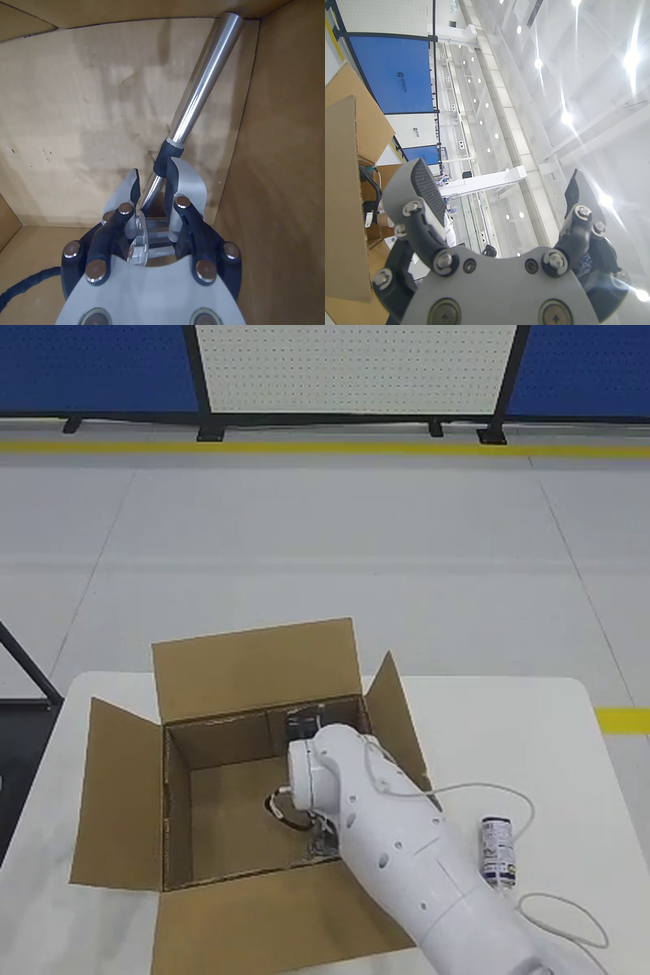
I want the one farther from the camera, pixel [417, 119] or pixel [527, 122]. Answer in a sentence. Pixel [527, 122] sits farther back.
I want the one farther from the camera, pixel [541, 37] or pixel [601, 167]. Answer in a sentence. Pixel [541, 37] sits farther back.
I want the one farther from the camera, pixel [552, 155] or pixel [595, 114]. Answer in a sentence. Pixel [552, 155] sits farther back.
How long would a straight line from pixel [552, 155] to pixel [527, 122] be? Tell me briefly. 7.8 ft or so.
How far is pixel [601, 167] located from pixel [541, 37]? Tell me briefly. Close to 21.7 ft.
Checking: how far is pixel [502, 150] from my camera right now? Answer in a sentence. It's roughly 32.0 ft from the lens.
